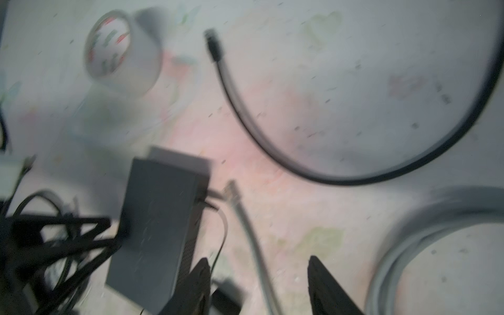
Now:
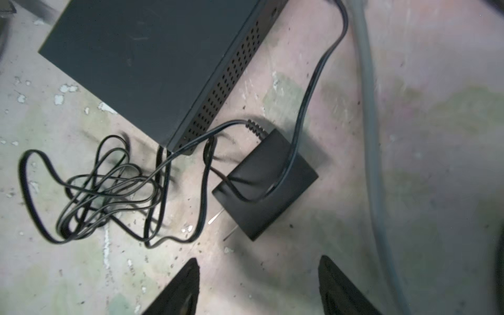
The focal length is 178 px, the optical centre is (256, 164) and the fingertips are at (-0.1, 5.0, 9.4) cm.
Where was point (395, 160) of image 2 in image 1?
[285, 285]
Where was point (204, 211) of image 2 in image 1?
out of view
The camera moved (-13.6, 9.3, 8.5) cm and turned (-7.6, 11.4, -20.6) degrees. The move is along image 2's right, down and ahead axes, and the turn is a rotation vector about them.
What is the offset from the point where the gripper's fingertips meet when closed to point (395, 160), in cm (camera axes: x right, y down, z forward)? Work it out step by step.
In image 1: (285, 285)
Lens distortion: small
With the camera's turn undone = (285, 285) rotated by (7.6, -11.4, 20.6) degrees = (212, 251)
Shift in x = 212 - 395 = -183 px
Pixels from centre = 212 - 256 = -44 px
Depth = (focal length · move right - pixels from centre · move ahead) / shift = (178 · (-13.6) - (-44) · 8.5) / (-183) = (-2420.8 - (-374)) / (-183) = -2046.8 / (-183) = 11.2 cm
Right of the camera = (x - centre x) · depth / focal length = (395 - 256) · 11.2 / 178 = 8.7 cm
Down from the camera = (y - centre y) · depth / focal length = (160 - 164) · 11.2 / 178 = -0.3 cm
From the fingertips = (right, down, depth) - fingertips = (8.7, -0.3, 11.2) - (-0.1, 5.0, 9.4) = (8.8, -5.3, 1.8) cm
Would the fingertips close on that exact spot? no
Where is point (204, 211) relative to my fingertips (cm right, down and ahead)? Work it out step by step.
In image 1: out of view, so can't triangulate
Estimated depth ≈ 11.0 cm
Right of the camera ≈ -3.2 cm
Down from the camera ≈ 2.7 cm
From the fingertips = (right, down, depth) - fingertips = (-3.2, 2.7, 11.0) - (-0.1, 5.0, 9.4) = (-3.1, -2.3, 1.6) cm
Would the fingertips close on that exact spot? no
